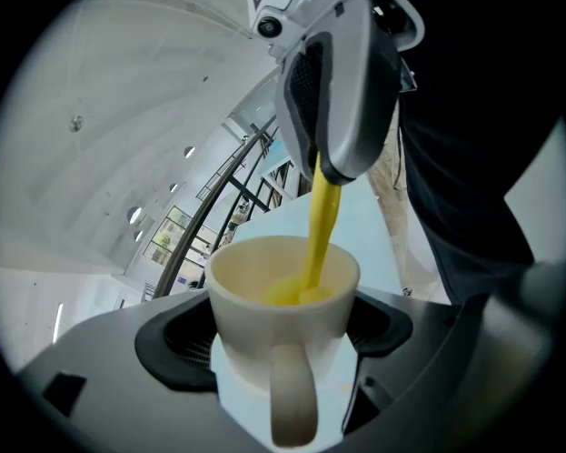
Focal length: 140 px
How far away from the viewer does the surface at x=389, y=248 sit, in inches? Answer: 10.7 in.
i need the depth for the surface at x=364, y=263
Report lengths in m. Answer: 0.295 m.
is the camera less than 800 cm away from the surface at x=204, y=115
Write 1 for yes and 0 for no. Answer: 1
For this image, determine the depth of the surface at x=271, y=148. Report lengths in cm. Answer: 159.1 cm.
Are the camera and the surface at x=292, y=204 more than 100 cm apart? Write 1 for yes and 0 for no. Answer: 0
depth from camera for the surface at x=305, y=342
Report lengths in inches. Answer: 2.8 in.
